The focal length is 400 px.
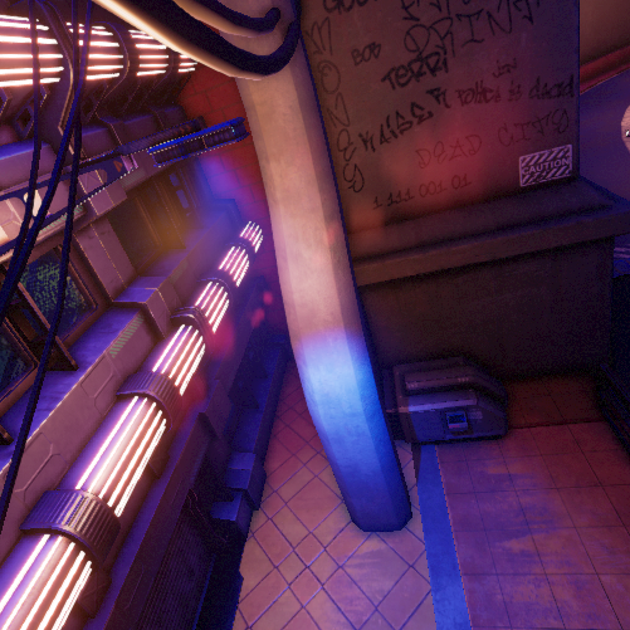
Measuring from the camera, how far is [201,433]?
757 centimetres

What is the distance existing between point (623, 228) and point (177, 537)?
9.84m

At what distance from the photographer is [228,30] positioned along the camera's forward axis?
3216 mm

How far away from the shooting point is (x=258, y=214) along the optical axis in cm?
1099

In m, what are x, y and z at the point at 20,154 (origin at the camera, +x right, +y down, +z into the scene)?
(-3.85, -2.10, 4.85)

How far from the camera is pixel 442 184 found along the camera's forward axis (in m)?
8.18

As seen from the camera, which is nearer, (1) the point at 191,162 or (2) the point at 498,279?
(2) the point at 498,279

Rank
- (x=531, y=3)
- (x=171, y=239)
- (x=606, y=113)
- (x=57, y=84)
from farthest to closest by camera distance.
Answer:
(x=606, y=113)
(x=171, y=239)
(x=531, y=3)
(x=57, y=84)

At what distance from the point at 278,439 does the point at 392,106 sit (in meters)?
8.19

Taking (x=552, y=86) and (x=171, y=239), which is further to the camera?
(x=171, y=239)

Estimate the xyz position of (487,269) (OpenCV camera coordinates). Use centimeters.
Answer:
(360, -99, 869)

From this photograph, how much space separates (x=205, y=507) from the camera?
26.2 feet

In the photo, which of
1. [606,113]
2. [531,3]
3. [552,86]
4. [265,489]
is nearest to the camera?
[531,3]

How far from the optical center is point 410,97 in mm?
7340

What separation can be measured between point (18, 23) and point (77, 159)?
3.71m

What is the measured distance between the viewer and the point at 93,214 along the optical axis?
551 cm

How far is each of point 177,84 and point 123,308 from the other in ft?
19.9

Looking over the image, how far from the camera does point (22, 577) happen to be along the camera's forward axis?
144 inches

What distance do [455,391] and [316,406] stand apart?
3.57 m

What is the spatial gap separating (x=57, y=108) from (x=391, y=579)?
9.03m

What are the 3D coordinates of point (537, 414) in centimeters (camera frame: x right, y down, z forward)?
(478, 210, 928)

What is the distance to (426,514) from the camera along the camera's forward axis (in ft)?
26.6
